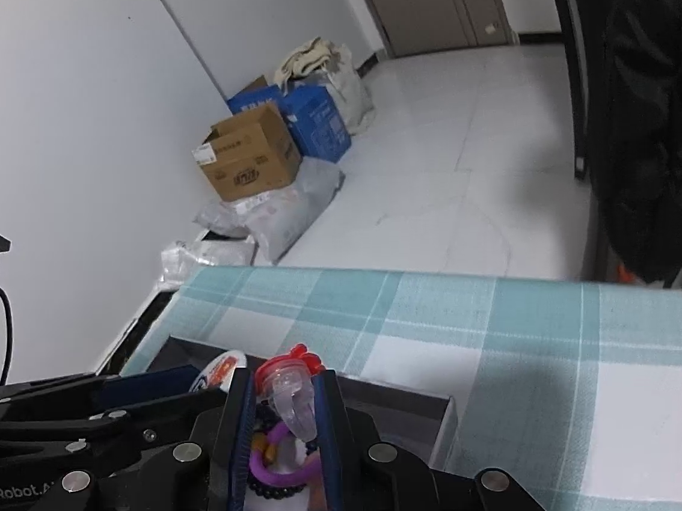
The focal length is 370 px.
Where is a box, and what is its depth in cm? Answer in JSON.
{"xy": [250, 155], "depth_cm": 103.0}
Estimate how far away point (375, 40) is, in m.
1.96
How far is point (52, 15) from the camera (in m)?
0.68
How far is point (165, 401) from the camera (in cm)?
13.0
